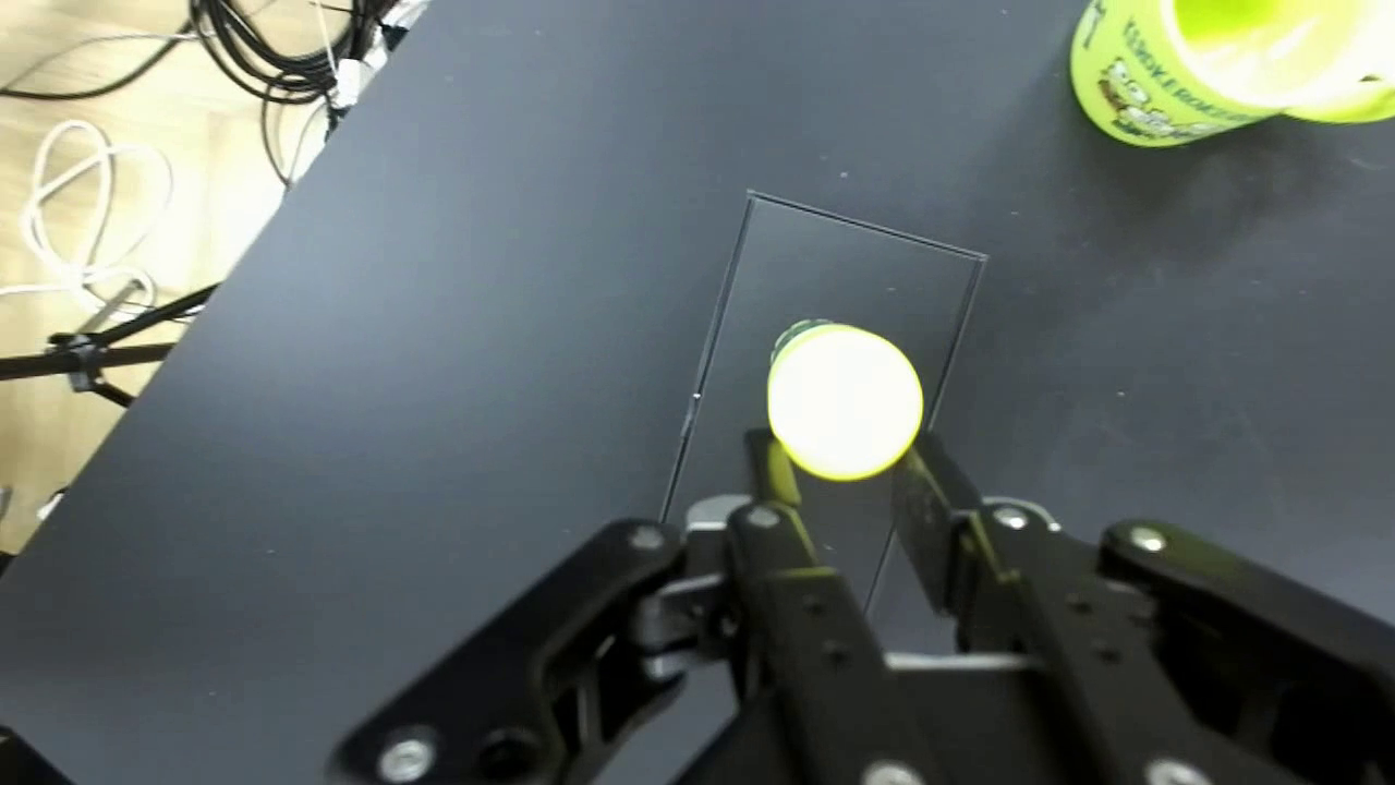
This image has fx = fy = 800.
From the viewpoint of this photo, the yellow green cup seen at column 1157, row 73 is 31.0 centimetres away.
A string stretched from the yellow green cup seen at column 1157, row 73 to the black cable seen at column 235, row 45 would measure 129.1 centimetres.
